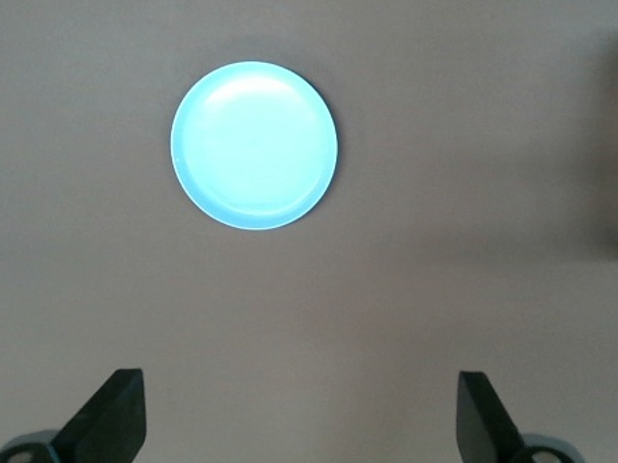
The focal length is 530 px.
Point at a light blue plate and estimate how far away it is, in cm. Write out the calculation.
Position in the image: (254, 144)
Edges: (171, 145), (337, 145)
Size in pixels = 337 − 171 = 166 px
Real size ≈ 18.3 cm
Depth = focal length × real size / size in pixels = 530 × 18.3 / 166 = 58.4 cm
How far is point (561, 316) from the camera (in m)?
0.62
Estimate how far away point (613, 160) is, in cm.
58.1
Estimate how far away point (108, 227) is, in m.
0.63
